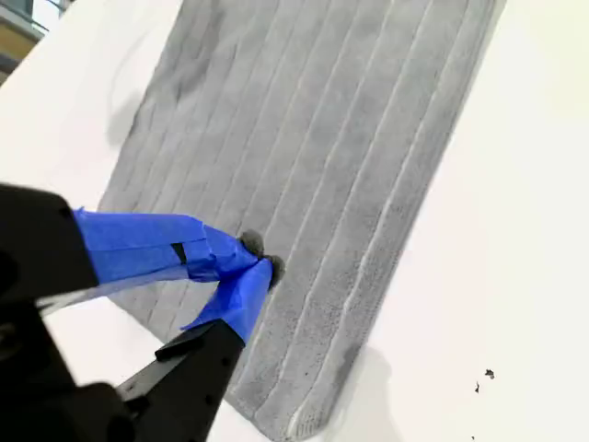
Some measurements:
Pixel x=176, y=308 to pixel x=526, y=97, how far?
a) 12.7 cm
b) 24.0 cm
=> b)
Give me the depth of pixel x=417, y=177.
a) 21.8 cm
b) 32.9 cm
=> a)
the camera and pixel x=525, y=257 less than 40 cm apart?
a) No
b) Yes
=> b)
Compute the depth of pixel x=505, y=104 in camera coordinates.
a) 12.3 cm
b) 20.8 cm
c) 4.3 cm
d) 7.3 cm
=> b)
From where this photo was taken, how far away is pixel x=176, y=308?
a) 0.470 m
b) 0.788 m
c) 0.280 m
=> c)
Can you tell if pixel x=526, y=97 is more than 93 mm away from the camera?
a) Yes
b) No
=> a)
